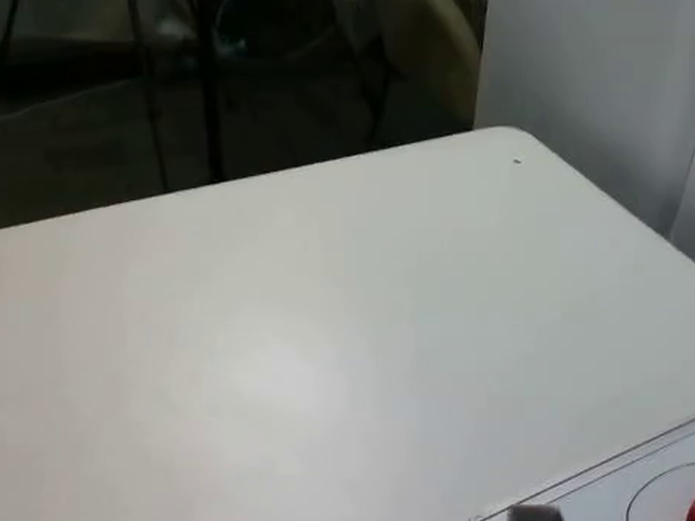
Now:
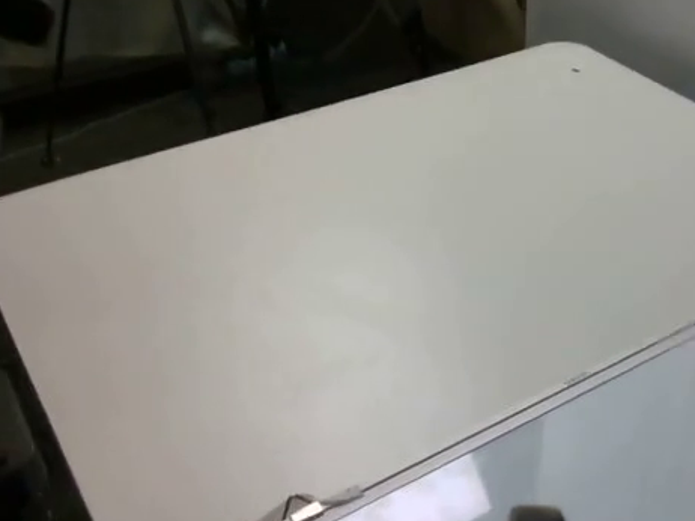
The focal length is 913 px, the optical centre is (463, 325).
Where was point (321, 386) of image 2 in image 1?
[211, 507]
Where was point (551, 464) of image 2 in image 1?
out of view
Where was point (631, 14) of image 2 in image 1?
[578, 104]
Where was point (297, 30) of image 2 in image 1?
[258, 30]
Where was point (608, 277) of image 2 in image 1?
[519, 403]
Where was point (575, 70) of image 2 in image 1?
[517, 161]
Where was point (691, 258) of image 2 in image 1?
[603, 389]
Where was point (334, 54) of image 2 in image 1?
[294, 58]
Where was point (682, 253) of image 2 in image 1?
[595, 382]
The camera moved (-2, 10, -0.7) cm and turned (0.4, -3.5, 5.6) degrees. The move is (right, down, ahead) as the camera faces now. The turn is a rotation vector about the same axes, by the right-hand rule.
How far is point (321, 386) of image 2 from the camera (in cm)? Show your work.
In image 1: (211, 507)
Lens distortion: small
With the camera's turn undone = (211, 507) rotated by (-0.4, 3.5, -5.6) degrees = (289, 532)
Shift in y = 532 - 386 = 146 px
Pixels from centre = 532 - 325 = 207 px
Depth = (focal length × move down - pixels from centre × move ahead) / shift = (913 × 10 - 207 × (-0.7)) / 146 = (9130 - (-144.9)) / 146 = 9274.9 / 146 = 63.5 cm
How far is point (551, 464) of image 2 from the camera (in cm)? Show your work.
In image 1: out of view, so can't triangulate
Estimated depth ≈ 57.5 cm
